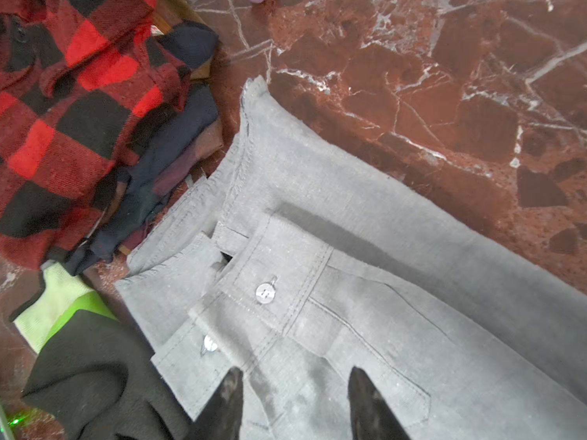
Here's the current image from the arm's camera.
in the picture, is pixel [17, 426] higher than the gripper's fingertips No.
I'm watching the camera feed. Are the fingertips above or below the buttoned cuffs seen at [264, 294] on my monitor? Below.
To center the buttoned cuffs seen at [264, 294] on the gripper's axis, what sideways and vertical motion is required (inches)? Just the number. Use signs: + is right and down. (-0.7, 1.0)
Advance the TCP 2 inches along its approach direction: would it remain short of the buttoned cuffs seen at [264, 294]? Yes.
